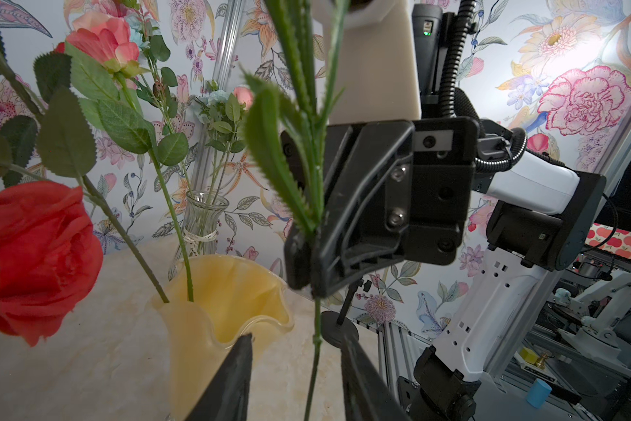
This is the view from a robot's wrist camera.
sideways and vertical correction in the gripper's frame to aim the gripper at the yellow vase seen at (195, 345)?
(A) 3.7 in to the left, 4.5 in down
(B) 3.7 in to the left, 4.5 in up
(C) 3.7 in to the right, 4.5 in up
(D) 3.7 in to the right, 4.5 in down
(A)
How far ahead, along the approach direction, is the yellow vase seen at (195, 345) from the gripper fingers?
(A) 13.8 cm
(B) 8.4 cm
(B)
